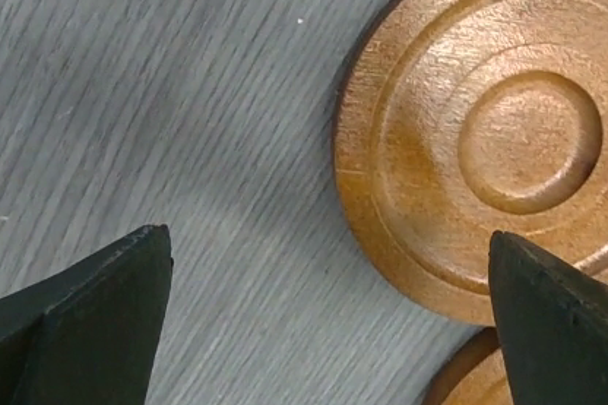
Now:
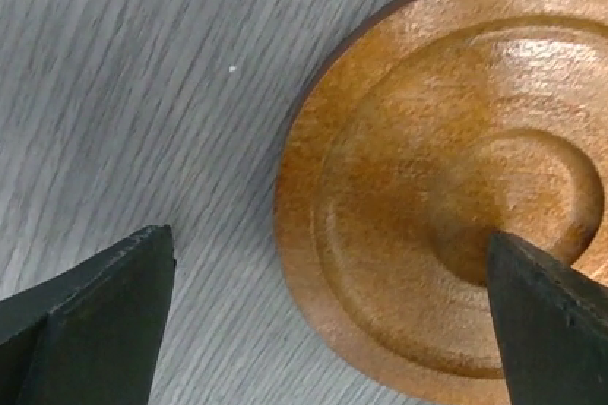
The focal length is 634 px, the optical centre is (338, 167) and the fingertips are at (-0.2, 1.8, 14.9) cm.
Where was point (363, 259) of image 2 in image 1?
[405, 183]
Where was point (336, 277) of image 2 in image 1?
[382, 198]
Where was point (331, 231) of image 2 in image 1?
[380, 156]
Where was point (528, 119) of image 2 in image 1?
[544, 64]
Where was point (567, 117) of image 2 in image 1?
[574, 63]
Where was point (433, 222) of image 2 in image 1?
[463, 155]
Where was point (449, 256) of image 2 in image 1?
[475, 184]
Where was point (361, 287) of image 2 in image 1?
[402, 209]
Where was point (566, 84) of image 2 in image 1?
[575, 34]
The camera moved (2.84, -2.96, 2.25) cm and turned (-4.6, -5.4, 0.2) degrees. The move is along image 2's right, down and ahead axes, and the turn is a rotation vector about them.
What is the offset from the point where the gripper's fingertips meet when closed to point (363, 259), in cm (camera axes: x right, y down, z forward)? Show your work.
In image 1: (405, 183)
Lens distortion: small
With the camera's turn undone = (405, 183) rotated by (4.6, 5.4, -0.2) degrees = (466, 132)
Parallax in y = 132 - 259 = -127 px
Pixels from centre = 132 - 167 = -35 px
Depth = (focal length × move down - pixels from centre × move ahead) / parallax = (634 × (-2.96) - (-35) × 2.25) / (-127) = (-1876.64 - (-78.75)) / (-127) = -1797.89 / (-127) = 14.2 cm
Right of the camera = (x - centre x) × depth / focal length = (363 - 338) × 14.2 / 634 = 0.6 cm
Down from the camera = (y - centre y) × depth / focal length = (259 - 167) × 14.2 / 634 = 2.1 cm
Offset = (right, down, depth) - fingertips = (0.6, 2.1, 14.2) - (-0.2, 1.8, 14.9) = (0.8, 0.3, -0.7) cm
Between the fingers? yes
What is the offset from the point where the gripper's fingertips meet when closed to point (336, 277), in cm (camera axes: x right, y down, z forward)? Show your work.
In image 1: (382, 198)
Lens distortion: small
With the camera's turn undone = (382, 198) rotated by (4.6, 5.4, -0.2) degrees = (443, 147)
Parallax in y = 147 - 277 = -130 px
Pixels from centre = 147 - 167 = -20 px
Depth = (focal length × move down - pixels from centre × move ahead) / parallax = (634 × (-2.96) - (-20) × 2.25) / (-130) = (-1876.64 - (-45)) / (-130) = -1831.64 / (-130) = 14.1 cm
Right of the camera = (x - centre x) × depth / focal length = (336 - 338) × 14.1 / 634 = 0.0 cm
Down from the camera = (y - centre y) × depth / focal length = (277 - 167) × 14.1 / 634 = 2.4 cm
Offset = (right, down, depth) - fingertips = (0.0, 2.4, 14.1) - (-0.2, 1.8, 14.9) = (0.2, 0.6, -0.8) cm
Between the fingers? yes
